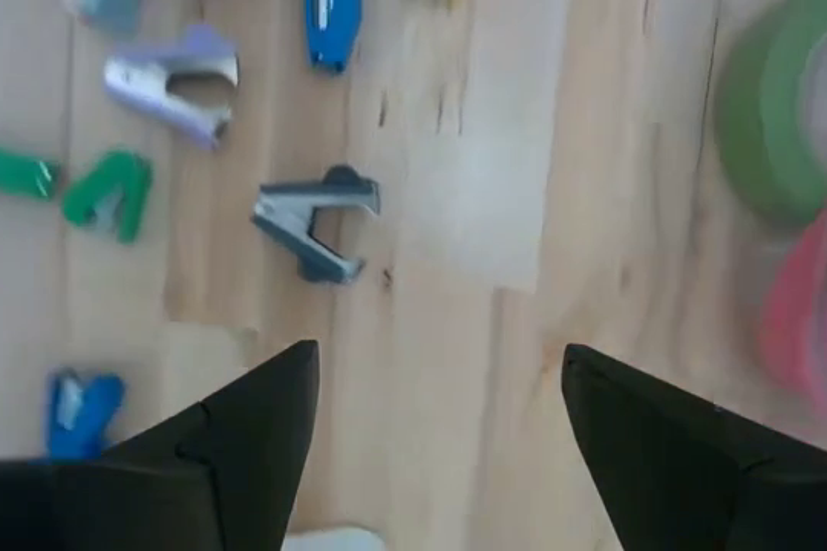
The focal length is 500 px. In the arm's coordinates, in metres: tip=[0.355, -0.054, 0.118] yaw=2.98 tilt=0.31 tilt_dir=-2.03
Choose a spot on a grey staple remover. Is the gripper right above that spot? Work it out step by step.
Grey staple remover: at (288, 211)
Going straight down, the gripper lands at: (394, 299)
Error right in the image ≈ -0.047 m
Error up in the image ≈ 0.040 m
Image right, in the arm's axes = (cos(yaw), sin(yaw)) = (cos(2.98), sin(2.98)) = (-0.987, 0.161)
Image up, in the arm's axes = (-sin(yaw), cos(yaw)) = (-0.161, -0.987)
Move = error right * image right + error up * image up = -0.047 * (-0.987, 0.161) + 0.040 * (-0.161, -0.987) = (0.040, -0.047) m
New position = tip + move = (0.355, -0.054) + (0.040, -0.047) = (0.395, -0.101) m
Length of the move = sqrt(0.040^2 + (-0.047)^2) = 0.062 m
Lined up (within 0.02 m)? 0.062 >= 0.02, so no
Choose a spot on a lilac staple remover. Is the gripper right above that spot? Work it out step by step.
Lilac staple remover: at (144, 80)
Going straight down, the gripper lands at: (394, 299)
Error right in the image ≈ -0.107 m
Error up in the image ≈ 0.095 m
Image right, in the arm's axes = (cos(yaw), sin(yaw)) = (cos(2.98), sin(2.98)) = (-0.987, 0.161)
Image up, in the arm's axes = (-sin(yaw), cos(yaw)) = (-0.161, -0.987)
Move = error right * image right + error up * image up = -0.107 * (-0.987, 0.161) + 0.095 * (-0.161, -0.987) = (0.090, -0.111) m
New position = tip + move = (0.355, -0.054) + (0.090, -0.111) = (0.445, -0.165) m
Length of the move = sqrt(0.090^2 + (-0.111)^2) = 0.143 m
Lined up (within 0.02 m)? 0.143 >= 0.02, so no
